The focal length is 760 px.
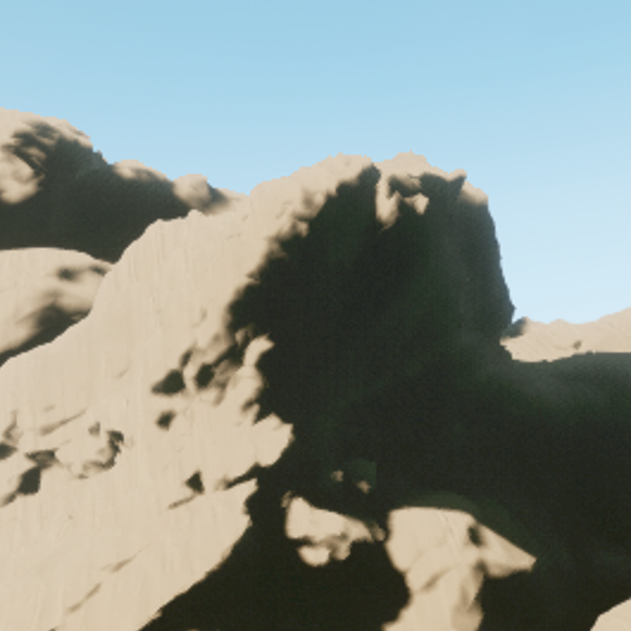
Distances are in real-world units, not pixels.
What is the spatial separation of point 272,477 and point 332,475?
12.1ft

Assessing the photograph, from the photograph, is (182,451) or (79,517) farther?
(79,517)

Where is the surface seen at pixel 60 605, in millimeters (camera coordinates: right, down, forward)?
(-13508, 16145, 44232)

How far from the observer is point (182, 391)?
5407 cm

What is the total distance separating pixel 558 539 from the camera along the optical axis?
52926 mm

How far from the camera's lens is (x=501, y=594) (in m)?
46.0

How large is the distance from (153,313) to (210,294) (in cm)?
1425

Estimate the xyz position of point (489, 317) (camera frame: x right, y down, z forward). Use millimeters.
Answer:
(16582, 395, 69999)

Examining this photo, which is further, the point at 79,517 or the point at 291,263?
the point at 79,517

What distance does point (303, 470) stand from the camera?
5033cm

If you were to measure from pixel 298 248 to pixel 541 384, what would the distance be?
2486cm

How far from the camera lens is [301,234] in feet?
170

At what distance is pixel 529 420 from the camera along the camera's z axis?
60.1m

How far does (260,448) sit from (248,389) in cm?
423

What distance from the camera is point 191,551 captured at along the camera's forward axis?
4299cm

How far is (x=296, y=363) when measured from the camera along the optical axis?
2014 inches

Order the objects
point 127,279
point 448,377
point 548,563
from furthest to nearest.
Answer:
point 127,279, point 448,377, point 548,563

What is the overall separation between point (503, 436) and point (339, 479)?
16705 mm

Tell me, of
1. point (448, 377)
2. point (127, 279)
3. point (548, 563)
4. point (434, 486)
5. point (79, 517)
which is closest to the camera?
point (548, 563)

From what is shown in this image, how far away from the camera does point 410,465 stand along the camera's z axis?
54531 millimetres

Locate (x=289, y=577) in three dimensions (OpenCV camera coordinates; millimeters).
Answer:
(-1269, 15357, 44402)

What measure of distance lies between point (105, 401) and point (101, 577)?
16871 millimetres

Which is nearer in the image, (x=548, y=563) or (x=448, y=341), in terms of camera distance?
(x=548, y=563)
